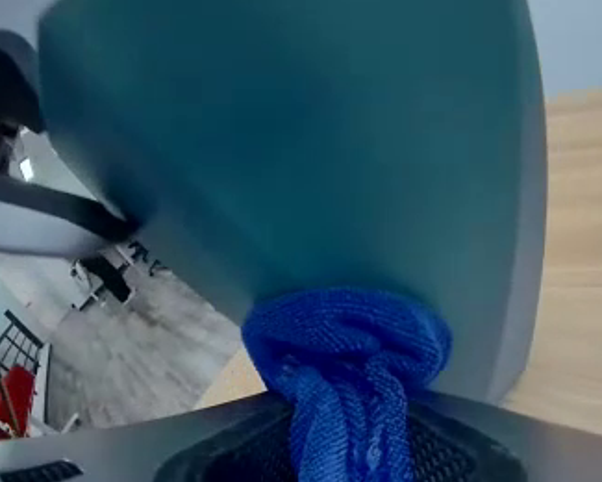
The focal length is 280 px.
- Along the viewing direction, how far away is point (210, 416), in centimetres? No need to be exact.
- Roughly 8 centimetres from the viewpoint.
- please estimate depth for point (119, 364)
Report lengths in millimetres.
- Approximately 2408 millimetres.
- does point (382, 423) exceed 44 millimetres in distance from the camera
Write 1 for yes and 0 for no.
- 1
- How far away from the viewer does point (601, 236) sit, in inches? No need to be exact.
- Roughly 8 inches from the viewpoint.
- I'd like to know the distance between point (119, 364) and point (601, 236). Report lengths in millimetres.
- Approximately 3257 millimetres.
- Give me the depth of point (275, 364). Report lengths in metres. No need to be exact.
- It's roughly 0.09 metres from the lens.
